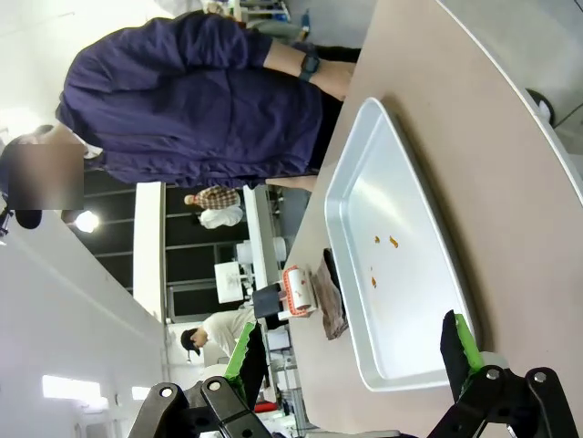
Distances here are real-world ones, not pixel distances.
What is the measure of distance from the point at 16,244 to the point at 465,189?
261.8 cm

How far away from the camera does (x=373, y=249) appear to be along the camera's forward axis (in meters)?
0.483

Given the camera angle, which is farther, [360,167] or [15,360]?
[15,360]

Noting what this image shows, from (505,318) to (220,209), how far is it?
5.699 meters

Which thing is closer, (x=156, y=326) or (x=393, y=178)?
(x=393, y=178)

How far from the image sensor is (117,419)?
9.533 feet

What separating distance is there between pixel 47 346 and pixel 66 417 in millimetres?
615

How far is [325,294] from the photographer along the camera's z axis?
72.3 centimetres

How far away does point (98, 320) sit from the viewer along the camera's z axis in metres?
3.146

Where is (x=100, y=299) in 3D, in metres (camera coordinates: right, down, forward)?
(-2.114, 0.800, 3.318)

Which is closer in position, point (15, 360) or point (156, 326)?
point (15, 360)

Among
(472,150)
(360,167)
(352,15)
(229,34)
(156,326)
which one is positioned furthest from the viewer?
(156,326)

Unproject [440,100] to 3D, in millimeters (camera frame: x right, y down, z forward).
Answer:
(154, -128, 292)

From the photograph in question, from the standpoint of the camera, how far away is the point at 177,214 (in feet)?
23.842

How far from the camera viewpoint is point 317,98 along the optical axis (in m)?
0.698

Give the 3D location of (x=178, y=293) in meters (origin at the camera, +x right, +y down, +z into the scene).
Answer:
(-2.231, 1.315, 6.495)

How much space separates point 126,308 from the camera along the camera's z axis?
4.138 m

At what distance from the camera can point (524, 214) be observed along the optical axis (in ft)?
0.678

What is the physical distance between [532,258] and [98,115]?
77.1cm

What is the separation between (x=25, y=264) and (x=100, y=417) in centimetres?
171.1

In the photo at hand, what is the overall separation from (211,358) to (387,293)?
572.3cm

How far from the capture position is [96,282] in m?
3.260

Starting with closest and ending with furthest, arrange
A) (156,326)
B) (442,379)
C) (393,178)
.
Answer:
(442,379) → (393,178) → (156,326)
